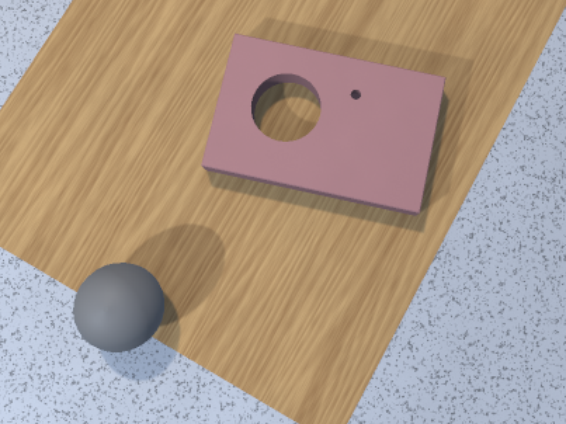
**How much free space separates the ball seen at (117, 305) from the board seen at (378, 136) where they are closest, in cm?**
5.2

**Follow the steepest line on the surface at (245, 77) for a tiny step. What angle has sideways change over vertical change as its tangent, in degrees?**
90

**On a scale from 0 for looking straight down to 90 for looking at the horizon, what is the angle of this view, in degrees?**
6

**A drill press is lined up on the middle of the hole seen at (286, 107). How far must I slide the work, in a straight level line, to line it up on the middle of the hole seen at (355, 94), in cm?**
3.3

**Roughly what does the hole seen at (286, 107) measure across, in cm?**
3.3

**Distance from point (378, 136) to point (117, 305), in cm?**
13.4

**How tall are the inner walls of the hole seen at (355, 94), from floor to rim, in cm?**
0.6

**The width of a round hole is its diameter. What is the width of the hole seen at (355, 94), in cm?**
0.5

